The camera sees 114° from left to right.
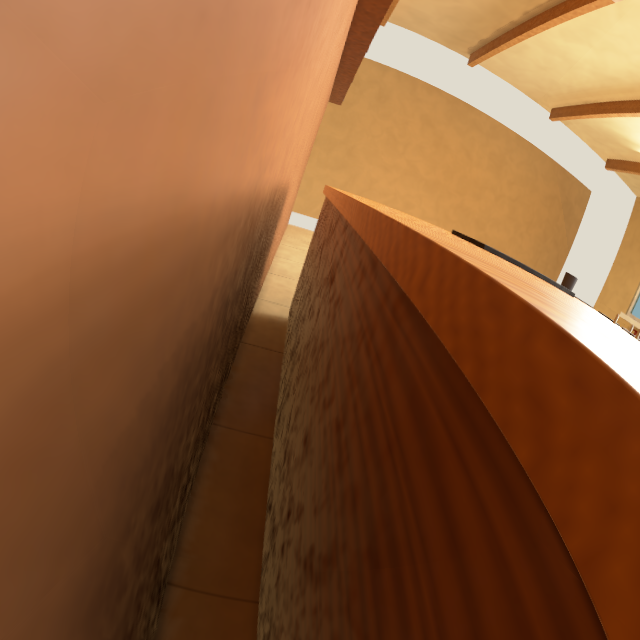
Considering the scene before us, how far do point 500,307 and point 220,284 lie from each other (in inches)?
19.59

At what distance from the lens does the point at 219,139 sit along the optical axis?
271 mm

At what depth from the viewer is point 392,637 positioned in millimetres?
133

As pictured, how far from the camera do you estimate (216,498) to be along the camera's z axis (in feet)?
2.628

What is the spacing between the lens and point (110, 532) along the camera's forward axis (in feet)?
0.661

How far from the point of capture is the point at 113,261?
0.516 feet

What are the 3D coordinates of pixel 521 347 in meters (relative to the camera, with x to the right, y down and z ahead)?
(0.085, 0.012, 0.116)

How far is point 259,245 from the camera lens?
1.110 metres

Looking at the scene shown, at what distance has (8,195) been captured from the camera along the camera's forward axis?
0.208 feet

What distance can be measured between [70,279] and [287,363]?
112.8 cm

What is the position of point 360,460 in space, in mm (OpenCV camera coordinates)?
(40, 139, 295)

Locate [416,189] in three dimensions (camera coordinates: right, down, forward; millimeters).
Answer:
(2242, -3032, 6793)

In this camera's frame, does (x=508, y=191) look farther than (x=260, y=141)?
Yes

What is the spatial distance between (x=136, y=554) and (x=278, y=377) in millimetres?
1160

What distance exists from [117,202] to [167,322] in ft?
0.580

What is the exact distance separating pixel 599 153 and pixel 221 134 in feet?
26.249

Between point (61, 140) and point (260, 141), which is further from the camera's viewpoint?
point (260, 141)

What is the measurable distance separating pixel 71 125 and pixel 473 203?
8.352 metres

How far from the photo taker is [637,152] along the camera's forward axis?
3179mm

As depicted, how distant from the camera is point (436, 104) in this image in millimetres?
5885

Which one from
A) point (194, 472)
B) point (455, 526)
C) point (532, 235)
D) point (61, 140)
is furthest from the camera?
point (532, 235)

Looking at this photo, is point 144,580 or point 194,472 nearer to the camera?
point 144,580

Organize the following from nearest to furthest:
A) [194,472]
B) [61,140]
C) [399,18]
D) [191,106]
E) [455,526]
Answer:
[61,140]
[455,526]
[191,106]
[194,472]
[399,18]
